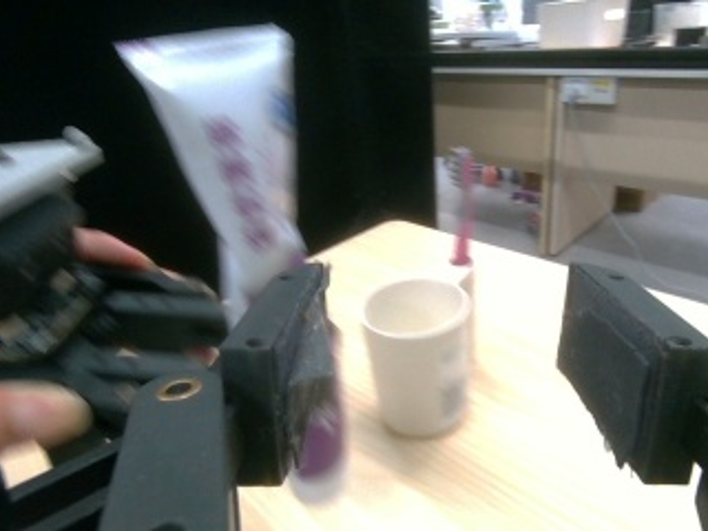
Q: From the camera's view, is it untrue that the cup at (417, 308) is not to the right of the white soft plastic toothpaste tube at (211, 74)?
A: yes
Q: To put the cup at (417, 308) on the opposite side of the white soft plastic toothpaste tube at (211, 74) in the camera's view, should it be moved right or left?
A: left
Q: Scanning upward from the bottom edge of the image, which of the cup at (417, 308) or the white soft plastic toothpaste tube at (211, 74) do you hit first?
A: the cup
